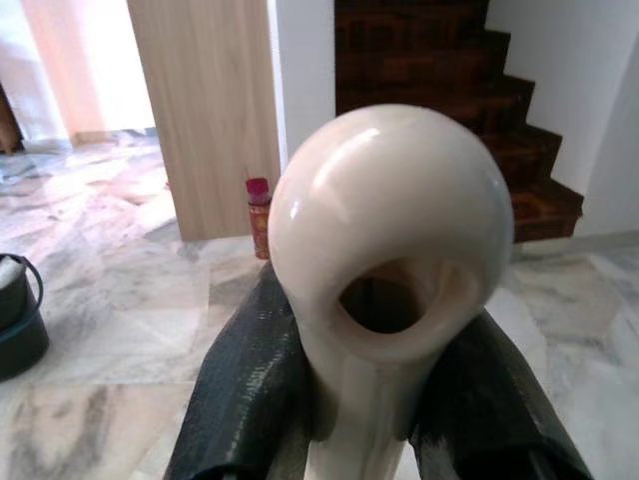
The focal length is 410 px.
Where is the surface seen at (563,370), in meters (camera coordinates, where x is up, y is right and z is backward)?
(-0.322, 0.579, -0.975)

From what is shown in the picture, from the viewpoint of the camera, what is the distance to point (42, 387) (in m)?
1.00

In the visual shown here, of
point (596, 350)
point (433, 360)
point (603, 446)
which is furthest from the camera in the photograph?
point (596, 350)

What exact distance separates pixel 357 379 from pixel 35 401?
1.20 metres

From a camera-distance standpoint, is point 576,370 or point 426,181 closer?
point 426,181

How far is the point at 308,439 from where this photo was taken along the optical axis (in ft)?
0.24

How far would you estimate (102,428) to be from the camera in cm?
90.2

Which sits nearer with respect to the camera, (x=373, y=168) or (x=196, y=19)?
(x=373, y=168)

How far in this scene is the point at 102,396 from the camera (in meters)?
0.97

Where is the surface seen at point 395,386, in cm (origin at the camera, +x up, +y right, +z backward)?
(-2.2, 1.1, -6.1)

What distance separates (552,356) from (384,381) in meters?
1.15

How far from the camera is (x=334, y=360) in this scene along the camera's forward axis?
6.1 centimetres

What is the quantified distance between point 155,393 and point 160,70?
975 millimetres

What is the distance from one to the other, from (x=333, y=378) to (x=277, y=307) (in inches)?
0.55

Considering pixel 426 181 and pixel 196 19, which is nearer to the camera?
pixel 426 181

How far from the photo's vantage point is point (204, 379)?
68 mm

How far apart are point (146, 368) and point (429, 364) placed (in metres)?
1.13

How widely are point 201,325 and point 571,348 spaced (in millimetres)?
1000

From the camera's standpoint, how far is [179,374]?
102.1 cm

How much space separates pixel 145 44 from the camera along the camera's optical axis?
1.27 metres

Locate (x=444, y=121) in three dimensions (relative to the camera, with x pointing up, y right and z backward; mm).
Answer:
(22, 23, -78)

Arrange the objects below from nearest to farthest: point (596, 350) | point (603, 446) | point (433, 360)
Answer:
point (433, 360) < point (603, 446) < point (596, 350)

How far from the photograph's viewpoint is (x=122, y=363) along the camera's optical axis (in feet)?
3.49
